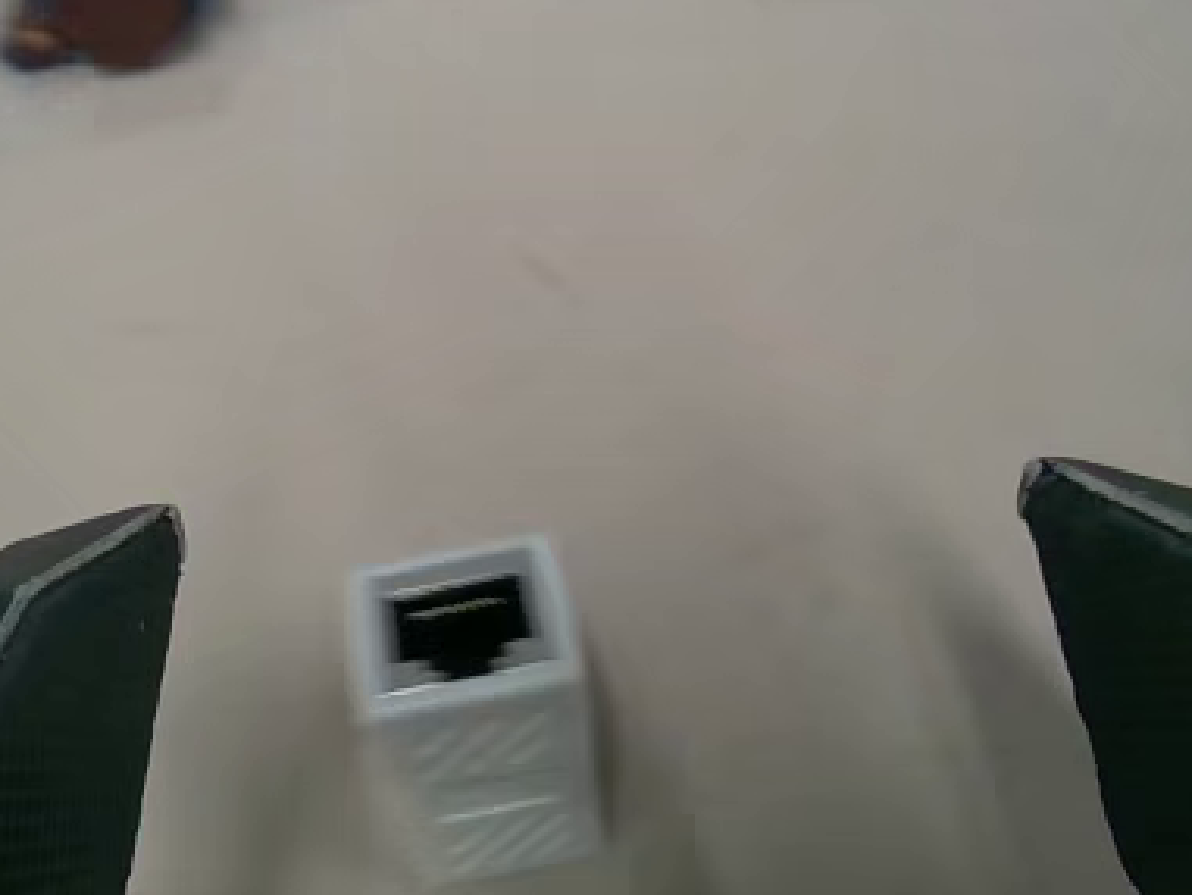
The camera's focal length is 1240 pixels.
How far away does the white coupler sit from the point where this was shot?
A) 10.9 cm
B) 18.1 cm
C) 30.0 cm
Answer: A)
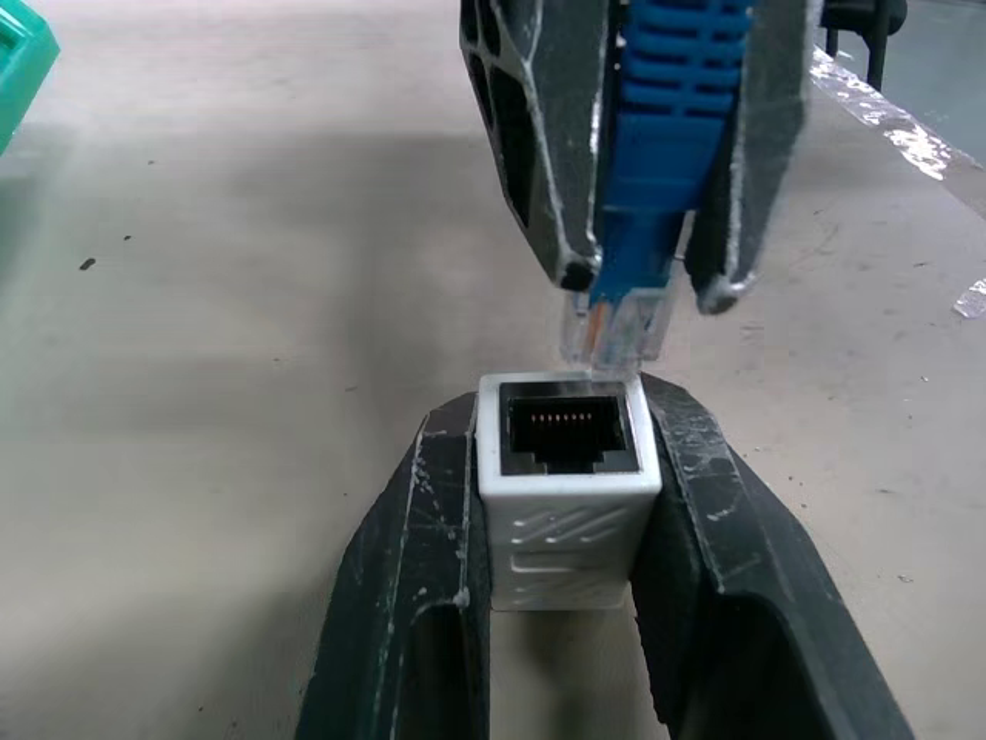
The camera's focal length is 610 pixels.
How far away does the tiny white cube-like plastic coupler sit from the point where this was shot?
A) 6.9 cm
B) 20.0 cm
C) 11.7 cm
D) 34.1 cm
Answer: A)
